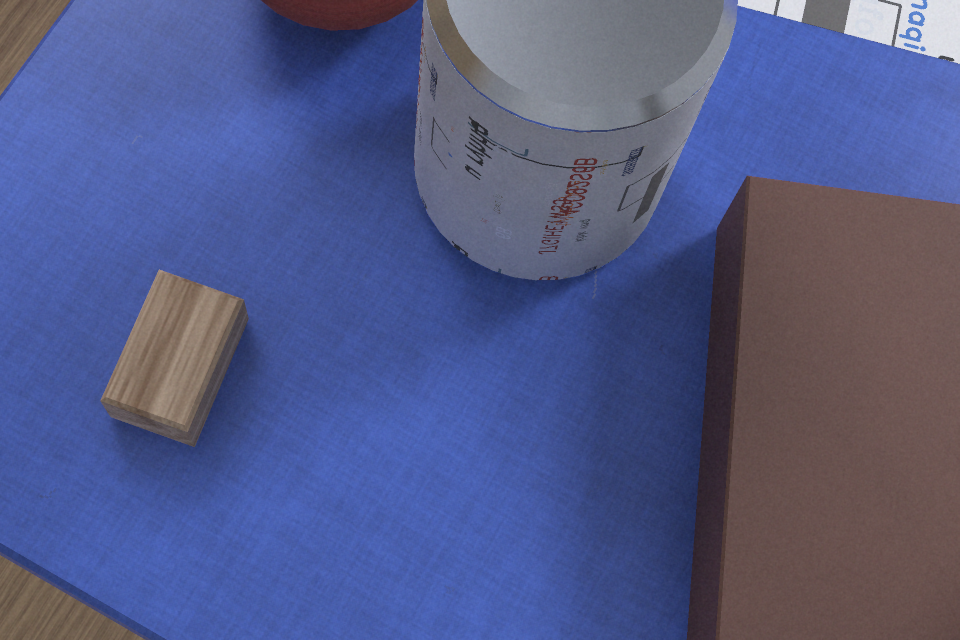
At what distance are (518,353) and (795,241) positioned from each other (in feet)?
0.28

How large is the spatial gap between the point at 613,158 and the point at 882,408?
10.2 centimetres

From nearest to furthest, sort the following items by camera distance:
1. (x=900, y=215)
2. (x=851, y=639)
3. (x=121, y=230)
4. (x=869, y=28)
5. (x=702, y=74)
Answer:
(x=702, y=74) < (x=851, y=639) < (x=900, y=215) < (x=121, y=230) < (x=869, y=28)

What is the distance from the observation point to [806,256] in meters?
0.42

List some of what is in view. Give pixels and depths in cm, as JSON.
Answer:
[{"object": "block", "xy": [175, 358], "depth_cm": 41.9}]

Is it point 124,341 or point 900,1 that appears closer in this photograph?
point 124,341

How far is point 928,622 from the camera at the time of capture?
388 mm

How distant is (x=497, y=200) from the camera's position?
15.80 inches

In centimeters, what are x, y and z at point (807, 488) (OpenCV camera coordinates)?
(8.4, 4.3, 39.7)

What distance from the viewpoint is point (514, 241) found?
42.3cm

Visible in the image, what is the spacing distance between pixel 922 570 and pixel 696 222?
12.5cm

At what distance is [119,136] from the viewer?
459mm

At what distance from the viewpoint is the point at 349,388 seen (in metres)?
0.44

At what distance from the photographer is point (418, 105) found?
0.42 metres

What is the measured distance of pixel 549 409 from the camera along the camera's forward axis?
1.448 feet

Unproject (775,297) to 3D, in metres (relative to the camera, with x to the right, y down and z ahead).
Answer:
(0.079, -0.006, 0.413)

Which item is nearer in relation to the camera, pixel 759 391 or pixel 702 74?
pixel 702 74

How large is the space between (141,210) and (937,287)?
8.90 inches
